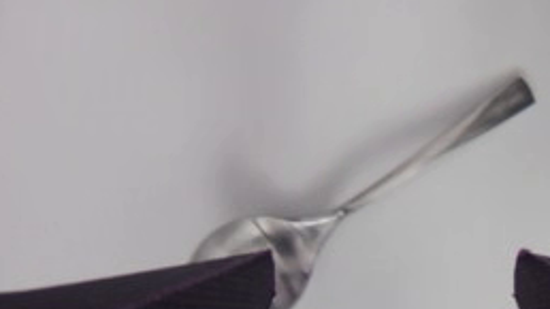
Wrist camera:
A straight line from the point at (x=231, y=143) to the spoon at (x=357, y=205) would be 4.1 centimetres long.
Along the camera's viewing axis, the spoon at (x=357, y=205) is 14.1 centimetres out.
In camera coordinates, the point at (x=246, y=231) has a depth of 13.6 centimetres.
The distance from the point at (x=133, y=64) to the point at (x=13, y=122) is 4.5 centimetres.
